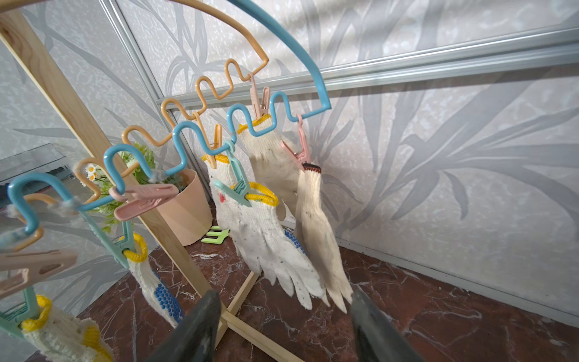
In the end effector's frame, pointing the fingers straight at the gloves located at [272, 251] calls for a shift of 1.6 cm to the left and 10.6 cm down.
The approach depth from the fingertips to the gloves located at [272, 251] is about 13.8 cm.
